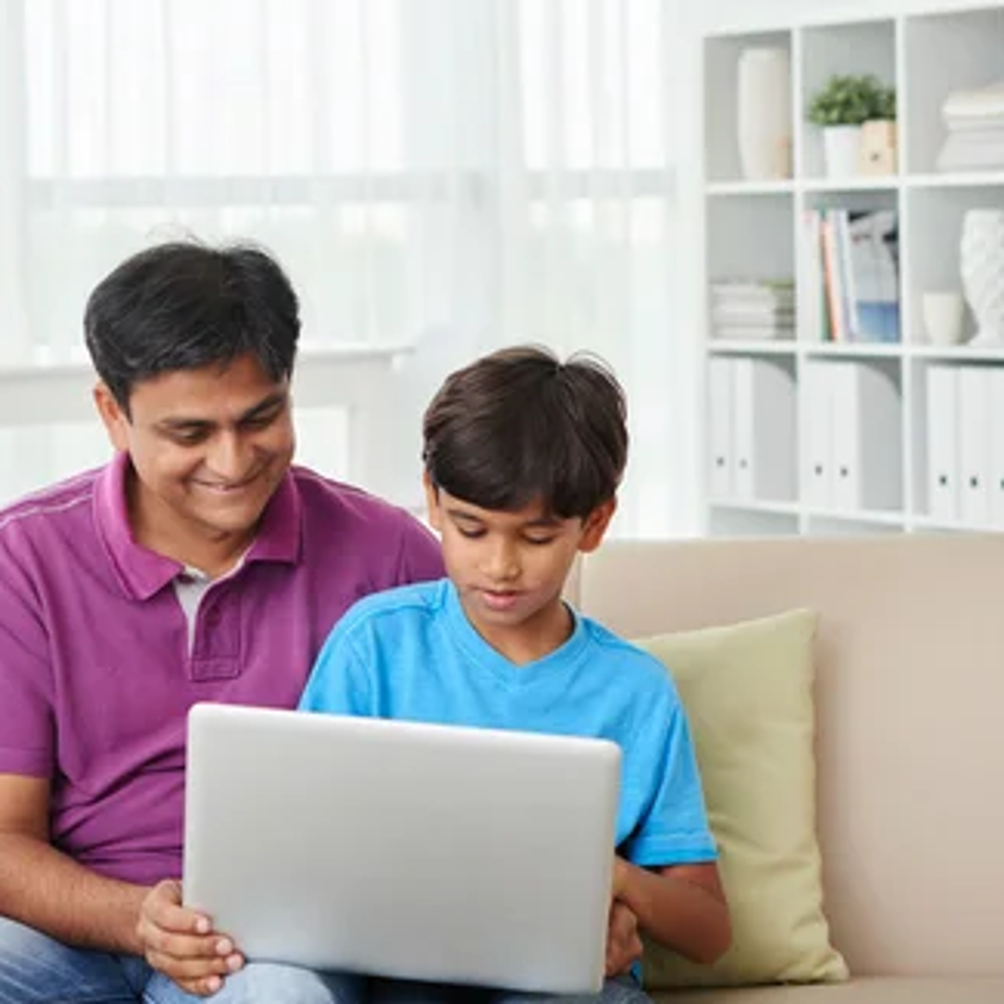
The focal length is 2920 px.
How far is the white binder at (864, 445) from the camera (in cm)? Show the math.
Edges: (861, 364), (868, 510)
Physical span ≈ 30.3 cm
Span in pixels = √((868 - 861)² + (510 - 364)²) = 146 px
Depth = focal length × physical span / span in pixels = 2920 × 30.3 / 146 = 606.0 cm
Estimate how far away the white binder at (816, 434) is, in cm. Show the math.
Edges: (813, 362), (817, 506)
Physical span ≈ 30.3 cm
Span in pixels = √((817 - 813)² + (506 - 362)²) = 144 px
Depth = focal length × physical span / span in pixels = 2920 × 30.3 / 144 = 614.4 cm
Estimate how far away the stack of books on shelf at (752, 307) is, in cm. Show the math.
Edges: (709, 311), (794, 311)
Physical span ≈ 18.2 cm
Span in pixels = 794 - 709 = 85 px
Depth = focal length × physical span / span in pixels = 2920 × 18.2 / 85 = 625.2 cm
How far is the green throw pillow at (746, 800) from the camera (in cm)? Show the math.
Edges: (736, 623), (750, 985)
Physical span ≈ 32.8 cm
Span in pixels = √((750 - 736)² + (985 - 623)²) = 362 px
Depth = focal length × physical span / span in pixels = 2920 × 32.8 / 362 = 264.6 cm
